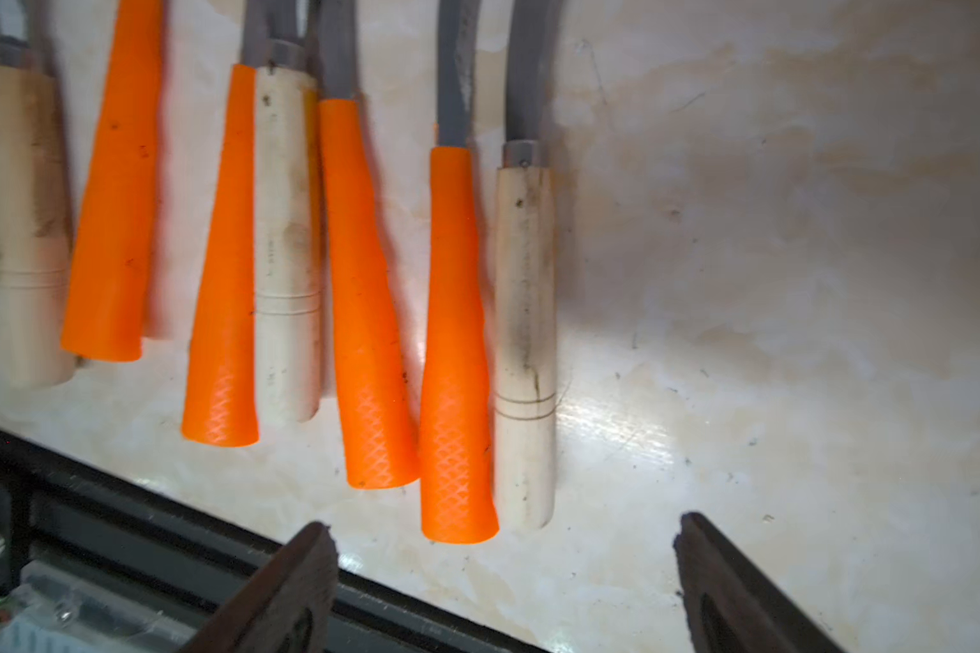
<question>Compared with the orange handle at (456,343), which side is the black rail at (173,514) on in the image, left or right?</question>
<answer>left</answer>
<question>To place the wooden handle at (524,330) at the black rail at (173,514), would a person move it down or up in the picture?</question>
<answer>down</answer>
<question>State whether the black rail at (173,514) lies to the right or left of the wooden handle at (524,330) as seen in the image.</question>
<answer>left</answer>
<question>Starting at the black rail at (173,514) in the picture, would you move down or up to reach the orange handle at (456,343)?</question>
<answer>up</answer>
